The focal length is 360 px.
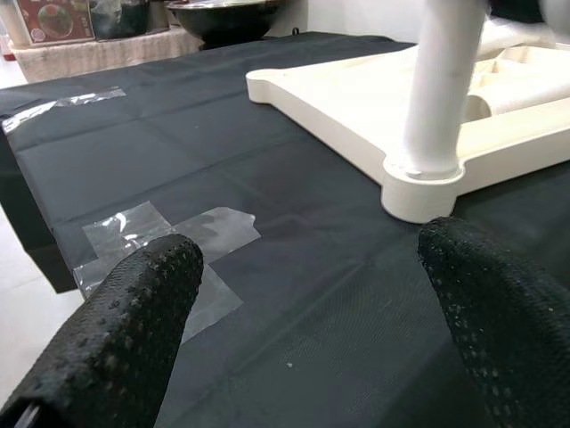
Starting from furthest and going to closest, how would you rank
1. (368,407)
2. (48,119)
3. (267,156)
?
(48,119), (267,156), (368,407)

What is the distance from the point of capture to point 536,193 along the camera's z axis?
0.966 feet

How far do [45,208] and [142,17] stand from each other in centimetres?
98.5

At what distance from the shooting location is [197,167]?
13.96 inches

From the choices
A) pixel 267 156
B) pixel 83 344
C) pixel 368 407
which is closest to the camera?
pixel 83 344

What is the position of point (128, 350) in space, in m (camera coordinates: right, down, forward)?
(-0.027, 0.023, 0.062)

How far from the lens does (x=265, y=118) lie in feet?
1.497

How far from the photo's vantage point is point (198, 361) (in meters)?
0.181

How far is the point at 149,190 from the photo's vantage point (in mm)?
324

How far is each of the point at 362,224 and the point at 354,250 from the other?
3.1cm

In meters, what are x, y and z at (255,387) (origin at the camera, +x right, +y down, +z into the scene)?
(-0.015, 0.081, 0.170)

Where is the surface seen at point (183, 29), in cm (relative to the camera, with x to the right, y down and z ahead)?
(-32.9, -58.5, 113.2)

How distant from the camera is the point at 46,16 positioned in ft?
3.036

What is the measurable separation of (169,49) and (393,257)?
1107 mm

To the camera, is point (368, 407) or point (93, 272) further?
point (93, 272)

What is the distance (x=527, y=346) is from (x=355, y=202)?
233 mm

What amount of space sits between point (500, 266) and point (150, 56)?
3.950ft

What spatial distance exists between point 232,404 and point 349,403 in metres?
0.053

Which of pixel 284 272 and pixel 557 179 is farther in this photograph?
pixel 557 179

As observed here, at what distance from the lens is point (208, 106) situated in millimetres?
496

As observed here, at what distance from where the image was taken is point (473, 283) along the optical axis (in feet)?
0.251

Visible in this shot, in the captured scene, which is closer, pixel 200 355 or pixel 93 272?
pixel 200 355

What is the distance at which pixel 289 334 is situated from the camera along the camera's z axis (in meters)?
0.192
